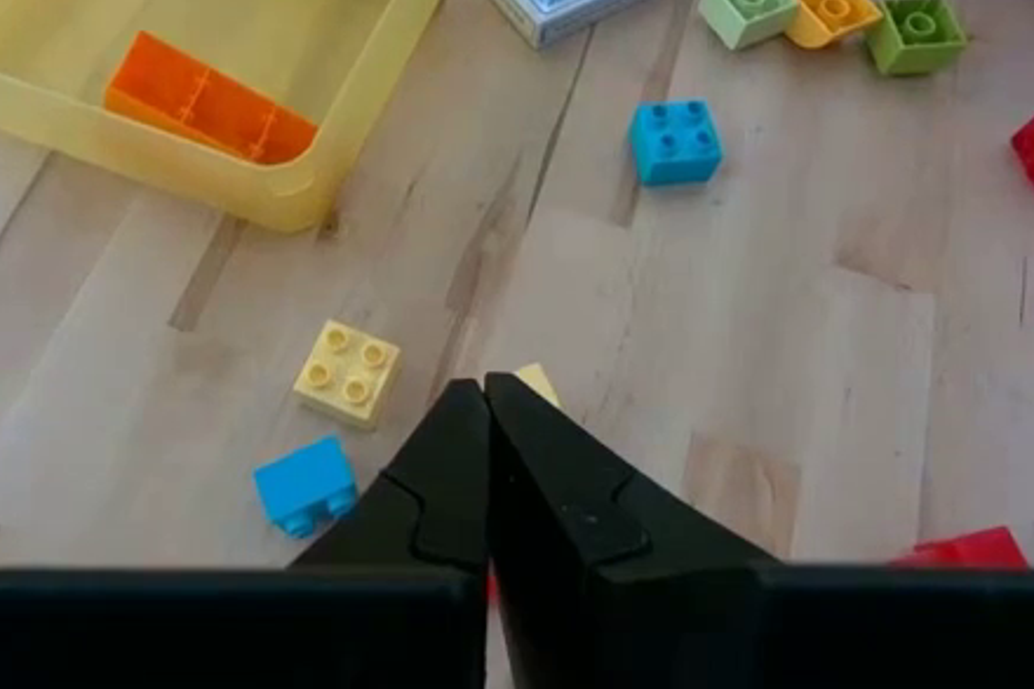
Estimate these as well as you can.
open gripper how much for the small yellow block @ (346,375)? approx. 32 millimetres
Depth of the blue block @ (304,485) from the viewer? approx. 264 millimetres
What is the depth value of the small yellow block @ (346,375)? approx. 294 millimetres
